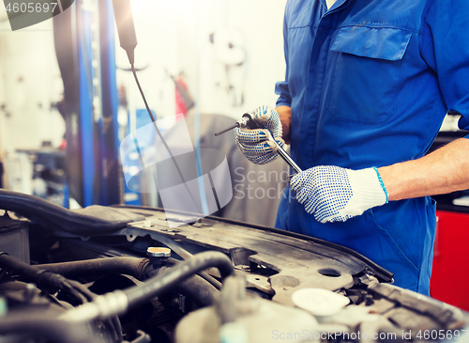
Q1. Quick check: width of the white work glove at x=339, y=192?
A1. Around 9.6 cm.

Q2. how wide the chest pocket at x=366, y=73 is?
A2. Around 12.8 cm.

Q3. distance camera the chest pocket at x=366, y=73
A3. Around 72.3 cm.

